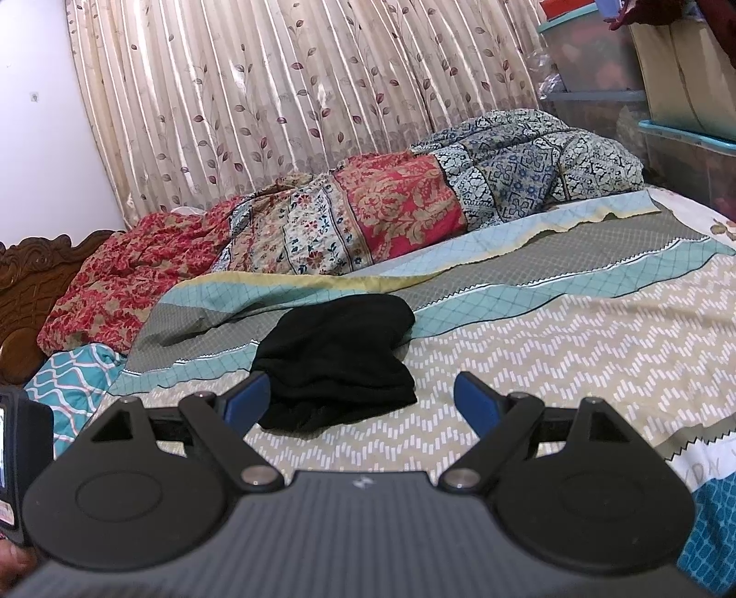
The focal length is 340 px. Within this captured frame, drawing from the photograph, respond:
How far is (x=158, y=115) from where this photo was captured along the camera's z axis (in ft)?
3.935

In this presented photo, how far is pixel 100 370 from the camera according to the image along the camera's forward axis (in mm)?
725

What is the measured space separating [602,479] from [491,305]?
0.452m

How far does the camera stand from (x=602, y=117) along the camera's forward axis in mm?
768

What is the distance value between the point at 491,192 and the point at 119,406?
2.485 ft

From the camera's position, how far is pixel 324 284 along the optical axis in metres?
0.710

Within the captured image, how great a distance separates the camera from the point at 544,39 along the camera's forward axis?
0.919 metres

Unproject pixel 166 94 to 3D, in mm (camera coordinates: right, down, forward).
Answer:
(-856, -892, 1156)

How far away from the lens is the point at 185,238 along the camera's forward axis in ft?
3.572

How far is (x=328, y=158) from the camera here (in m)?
1.301

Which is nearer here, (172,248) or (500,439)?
(500,439)

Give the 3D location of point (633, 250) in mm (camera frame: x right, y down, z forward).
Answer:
(455, -76, 432)

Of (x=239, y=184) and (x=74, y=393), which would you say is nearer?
(x=74, y=393)

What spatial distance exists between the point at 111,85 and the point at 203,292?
131.3cm

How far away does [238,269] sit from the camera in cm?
80.9

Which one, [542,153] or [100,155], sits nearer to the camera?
[542,153]

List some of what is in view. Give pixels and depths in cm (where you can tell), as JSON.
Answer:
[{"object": "carved wooden headboard", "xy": [27, 285]}, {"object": "leaf-print curtain", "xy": [275, 92], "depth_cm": 116.7}]

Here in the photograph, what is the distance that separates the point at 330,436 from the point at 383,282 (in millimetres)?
328
